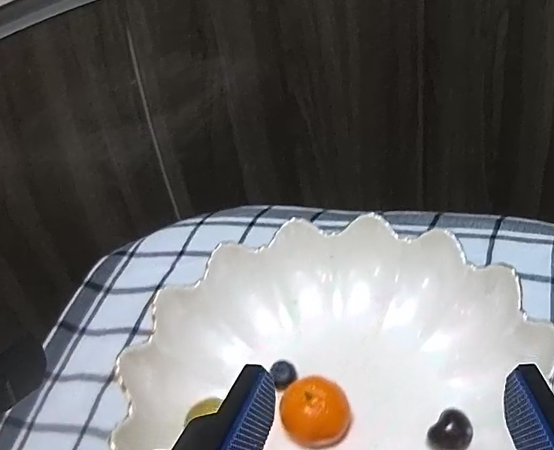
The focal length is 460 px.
From this vantage point, how far off is the small orange citrus seen at 316,410? A rough figure will do.
In camera coordinates, the small orange citrus seen at 316,410 has a depth of 269 millimeters.
Give me the depth of pixel 361,187. A rough figure will do.
Pixel 361,187 lies at roughly 786 millimeters from the camera.
Estimate the distance between the camera and the white scalloped plate seen at 383,301. A rough figure will do.
The camera is separated from the white scalloped plate seen at 383,301 by 356 millimeters.
